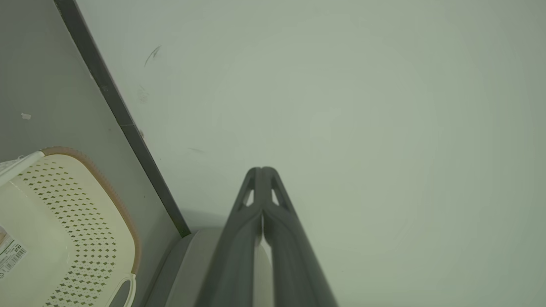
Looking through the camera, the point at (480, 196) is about 62cm away.
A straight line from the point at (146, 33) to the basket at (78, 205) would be 35cm long.
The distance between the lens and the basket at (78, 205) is 41cm.
